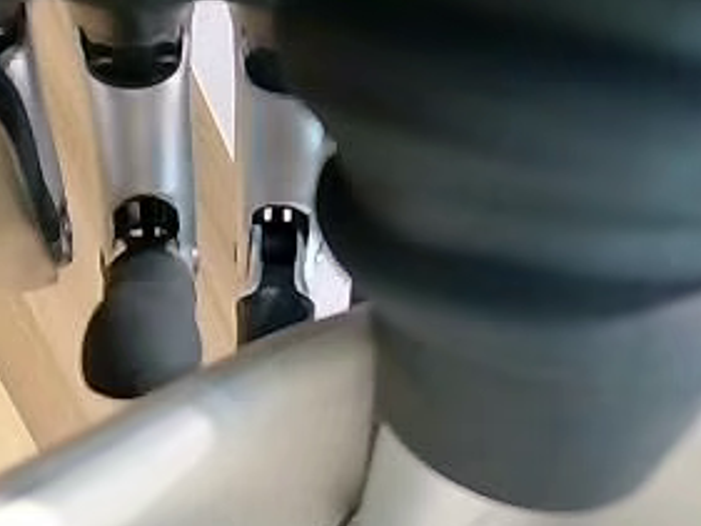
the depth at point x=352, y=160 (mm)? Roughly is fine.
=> 60
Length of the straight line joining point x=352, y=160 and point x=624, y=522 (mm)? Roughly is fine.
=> 44
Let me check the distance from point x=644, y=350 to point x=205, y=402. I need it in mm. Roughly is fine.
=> 38
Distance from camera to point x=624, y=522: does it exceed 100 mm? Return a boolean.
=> False
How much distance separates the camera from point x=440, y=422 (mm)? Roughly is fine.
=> 67
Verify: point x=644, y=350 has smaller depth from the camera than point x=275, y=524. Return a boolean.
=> True
